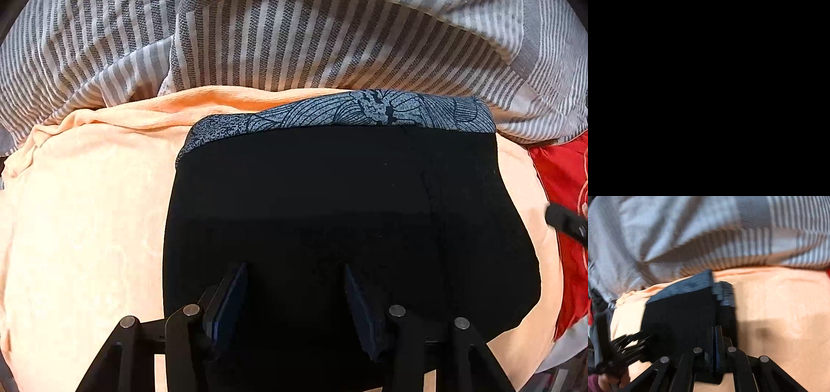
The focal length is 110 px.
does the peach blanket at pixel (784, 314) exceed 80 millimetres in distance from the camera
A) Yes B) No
A)

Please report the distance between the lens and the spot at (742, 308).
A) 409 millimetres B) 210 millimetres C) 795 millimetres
B)

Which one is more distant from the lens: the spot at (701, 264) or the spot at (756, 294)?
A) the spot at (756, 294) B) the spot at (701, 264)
B)

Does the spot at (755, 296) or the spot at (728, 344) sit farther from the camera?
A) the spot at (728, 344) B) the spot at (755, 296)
B)

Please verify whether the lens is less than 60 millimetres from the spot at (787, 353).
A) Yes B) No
B)

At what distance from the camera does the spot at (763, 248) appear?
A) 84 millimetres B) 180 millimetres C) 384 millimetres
B)

